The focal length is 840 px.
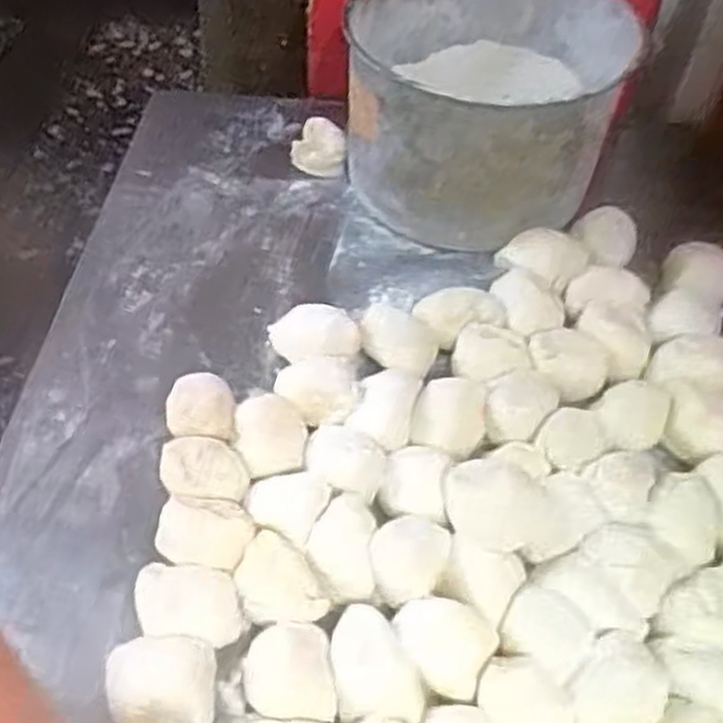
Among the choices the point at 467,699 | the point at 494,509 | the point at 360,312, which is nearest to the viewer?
the point at 467,699

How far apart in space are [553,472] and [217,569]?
0.201 meters

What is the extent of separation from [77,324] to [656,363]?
40.1 cm

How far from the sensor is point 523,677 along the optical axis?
427mm

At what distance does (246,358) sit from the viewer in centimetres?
58.6

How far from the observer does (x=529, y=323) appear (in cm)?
58.6

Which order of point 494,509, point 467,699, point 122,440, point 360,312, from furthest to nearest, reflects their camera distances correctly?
point 360,312 → point 122,440 → point 494,509 → point 467,699

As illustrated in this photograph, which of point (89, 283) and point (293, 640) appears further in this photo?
point (89, 283)

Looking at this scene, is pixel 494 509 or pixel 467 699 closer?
pixel 467 699

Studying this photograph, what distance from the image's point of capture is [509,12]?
0.690 m

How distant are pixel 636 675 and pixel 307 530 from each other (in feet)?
0.588

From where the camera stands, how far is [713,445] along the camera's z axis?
525 millimetres

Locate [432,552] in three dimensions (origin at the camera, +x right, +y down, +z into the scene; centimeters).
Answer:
(3.8, 10.2, 45.8)

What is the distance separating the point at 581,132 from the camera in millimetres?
566

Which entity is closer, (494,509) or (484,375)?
(494,509)

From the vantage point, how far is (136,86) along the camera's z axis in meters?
2.171

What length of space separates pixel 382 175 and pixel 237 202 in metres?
0.137

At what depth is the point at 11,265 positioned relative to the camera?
1.983 metres

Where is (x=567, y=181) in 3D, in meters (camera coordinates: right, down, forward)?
(0.144, -0.126, 0.597)

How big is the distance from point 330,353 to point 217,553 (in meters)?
0.158

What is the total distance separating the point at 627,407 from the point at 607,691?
18.3 cm

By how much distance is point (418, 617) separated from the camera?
1.492 feet

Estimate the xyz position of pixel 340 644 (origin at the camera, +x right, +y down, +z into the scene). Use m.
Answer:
(-0.012, 0.147, 0.444)
